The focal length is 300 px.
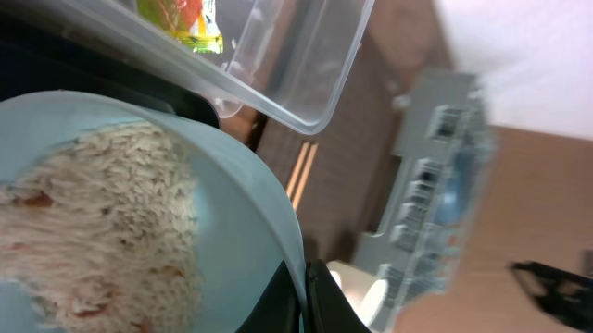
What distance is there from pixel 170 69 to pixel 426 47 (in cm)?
50.5

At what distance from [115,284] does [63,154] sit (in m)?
0.053

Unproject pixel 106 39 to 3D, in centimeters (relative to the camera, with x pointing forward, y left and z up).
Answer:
(16.1, 10.4, 6.9)

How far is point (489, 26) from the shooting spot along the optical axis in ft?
1.780

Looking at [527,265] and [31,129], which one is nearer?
[31,129]

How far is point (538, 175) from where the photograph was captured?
36.74 inches

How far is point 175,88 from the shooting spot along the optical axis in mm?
201

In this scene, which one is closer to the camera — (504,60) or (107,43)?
(107,43)

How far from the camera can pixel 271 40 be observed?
26.7cm

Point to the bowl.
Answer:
(232, 213)

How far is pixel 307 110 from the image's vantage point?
0.188 meters

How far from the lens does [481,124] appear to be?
69.1cm

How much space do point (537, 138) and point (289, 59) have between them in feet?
3.364

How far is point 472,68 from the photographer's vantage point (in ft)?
2.328

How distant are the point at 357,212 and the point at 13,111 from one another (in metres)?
0.461

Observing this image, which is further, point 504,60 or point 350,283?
point 504,60

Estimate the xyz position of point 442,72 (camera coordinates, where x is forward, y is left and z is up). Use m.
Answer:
(0.522, -0.250, 0.165)

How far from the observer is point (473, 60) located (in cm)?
67.2
